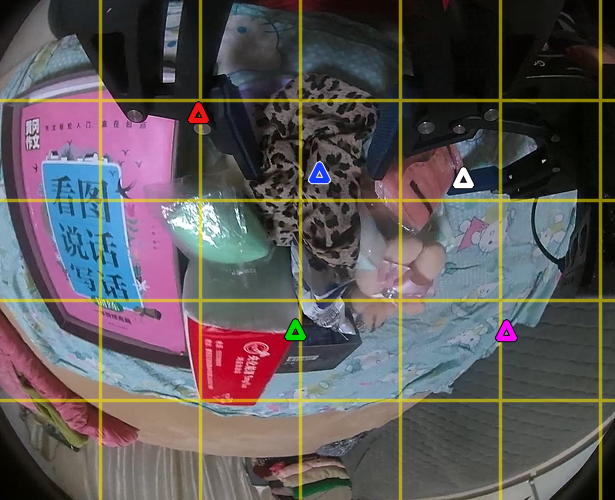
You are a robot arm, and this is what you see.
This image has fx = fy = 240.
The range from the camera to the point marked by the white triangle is 6.4 in.
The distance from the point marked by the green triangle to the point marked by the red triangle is 4.9 in.
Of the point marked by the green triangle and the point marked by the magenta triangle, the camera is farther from the point marked by the magenta triangle.
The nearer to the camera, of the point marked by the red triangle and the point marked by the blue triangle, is the point marked by the red triangle.
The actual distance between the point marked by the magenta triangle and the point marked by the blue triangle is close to 24.5 in.
